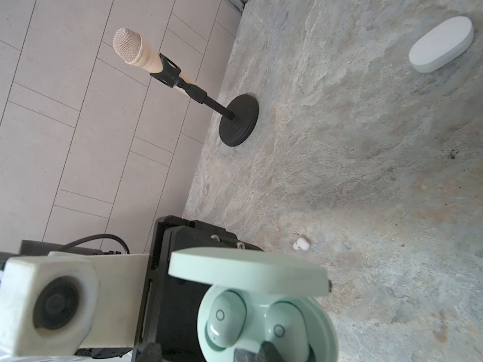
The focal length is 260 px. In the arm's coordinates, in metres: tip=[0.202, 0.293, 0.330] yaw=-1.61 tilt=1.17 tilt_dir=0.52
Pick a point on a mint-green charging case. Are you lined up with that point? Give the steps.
Mint-green charging case: pixel (326, 340)
Going straight down, the gripper lands at: (214, 353)
Error right in the picture ≈ 0.033 m
Error up in the picture ≈ 0.004 m
Picture right, in the arm's axes = (cos(yaw), sin(yaw)) = (cos(-1.61), sin(-1.61)) = (-0.039, -0.999)
Picture up, in the arm's axes = (-sin(yaw), cos(yaw)) = (0.999, -0.039)
Move = error right × picture right + error up × picture up = 0.033 × (-0.039, -0.999) + 0.004 × (0.999, -0.039) = (0.003, -0.033) m
Target = tip + move = (0.202, 0.293) + (0.003, -0.033) = (0.205, 0.260) m
Length of the move = √(0.003² + (-0.033)²) = 0.033 m
Lined up (within 0.02 m)? 0.033 ≥ 0.02, so no
